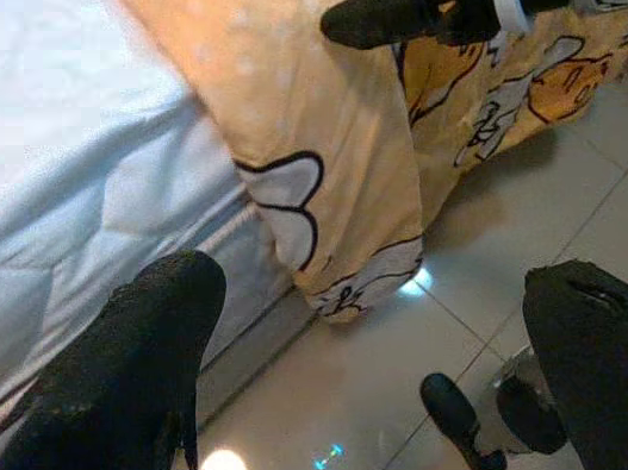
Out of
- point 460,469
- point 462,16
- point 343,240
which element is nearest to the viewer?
point 462,16

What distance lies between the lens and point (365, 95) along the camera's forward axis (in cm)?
34.9

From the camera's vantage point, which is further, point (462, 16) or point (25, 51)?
point (25, 51)

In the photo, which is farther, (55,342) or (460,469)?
(460,469)

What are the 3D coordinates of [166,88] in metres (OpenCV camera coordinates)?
(-0.091, -0.090, 0.309)

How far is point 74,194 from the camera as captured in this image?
29.4cm

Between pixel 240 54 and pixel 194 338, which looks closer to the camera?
pixel 194 338

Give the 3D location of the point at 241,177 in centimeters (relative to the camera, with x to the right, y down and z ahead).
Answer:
(-5.1, -3.9, 34.8)

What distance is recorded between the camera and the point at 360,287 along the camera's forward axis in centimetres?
56.8

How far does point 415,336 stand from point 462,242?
0.698ft

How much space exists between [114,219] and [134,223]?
0.012 m

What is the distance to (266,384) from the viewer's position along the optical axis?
31.94 inches

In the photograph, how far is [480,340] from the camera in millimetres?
868

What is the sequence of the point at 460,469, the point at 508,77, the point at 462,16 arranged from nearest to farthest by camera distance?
the point at 462,16, the point at 508,77, the point at 460,469

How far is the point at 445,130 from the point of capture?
0.514 metres

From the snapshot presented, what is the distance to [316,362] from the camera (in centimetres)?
83.1

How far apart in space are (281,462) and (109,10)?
2.205 feet

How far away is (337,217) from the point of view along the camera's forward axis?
15.92 inches

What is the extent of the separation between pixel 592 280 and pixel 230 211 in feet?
1.008

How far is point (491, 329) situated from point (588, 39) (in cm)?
49.4

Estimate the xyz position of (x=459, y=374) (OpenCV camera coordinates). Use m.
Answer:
(0.253, 0.244, 0.841)

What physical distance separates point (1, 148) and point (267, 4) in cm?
17.6

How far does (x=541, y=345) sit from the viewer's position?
0.092 metres
